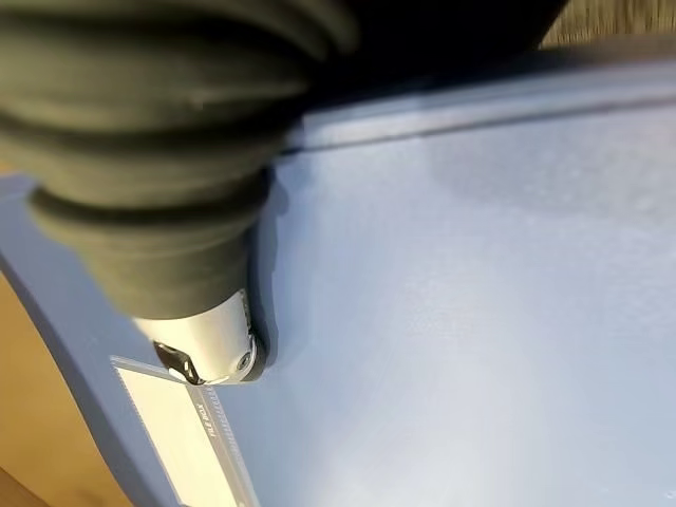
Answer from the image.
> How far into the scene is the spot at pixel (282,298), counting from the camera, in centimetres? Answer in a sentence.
In this image, the depth of the spot at pixel (282,298) is roughly 11.2 cm.
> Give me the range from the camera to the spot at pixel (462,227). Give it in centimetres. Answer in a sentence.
The spot at pixel (462,227) lies at roughly 7.8 cm from the camera.
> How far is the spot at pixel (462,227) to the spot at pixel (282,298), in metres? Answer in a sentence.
The distance separating the spot at pixel (462,227) and the spot at pixel (282,298) is roughly 0.061 m.
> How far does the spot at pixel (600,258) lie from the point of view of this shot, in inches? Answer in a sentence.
The estimated depth of the spot at pixel (600,258) from the camera is 2.8 in.
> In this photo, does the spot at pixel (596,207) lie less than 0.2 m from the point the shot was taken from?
Yes
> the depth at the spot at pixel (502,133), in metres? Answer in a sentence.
The spot at pixel (502,133) has a depth from the camera of 0.066 m.
